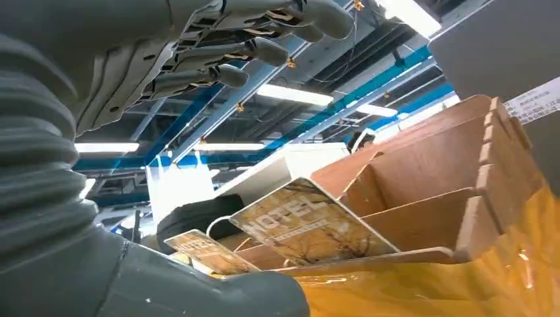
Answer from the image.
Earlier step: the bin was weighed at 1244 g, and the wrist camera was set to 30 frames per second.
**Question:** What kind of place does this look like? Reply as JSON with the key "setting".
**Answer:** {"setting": "large indoor industrial space"}

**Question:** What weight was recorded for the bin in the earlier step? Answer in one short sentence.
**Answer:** The bin was recorded at 1244 g.

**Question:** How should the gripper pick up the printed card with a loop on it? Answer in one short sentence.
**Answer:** Pinch it gently by its edges so that it doesn't bend, and keep its loop from snagging.

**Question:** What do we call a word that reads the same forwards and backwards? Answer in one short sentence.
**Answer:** It is called a palindrome.

**Question:** Tell me the distance from the viewpoint to the card located at (307, 225). Give it in millimetres.
**Answer:** 108 millimetres

**Question:** How far does pixel (399, 273) lie from the point of view of this shot, in millimetres?
**Answer:** 93 millimetres

**Question:** Please identify which of pixel (405, 304) and pixel (341, 261) is nearest the camera.
**Answer:** pixel (405, 304)

**Question:** Determine the additional camera distance of pixel (393, 173) over pixel (496, 178). Give it in millimetres.
**Answer:** 116 millimetres

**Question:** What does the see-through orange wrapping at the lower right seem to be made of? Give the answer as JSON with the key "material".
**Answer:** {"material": "plastic film"}

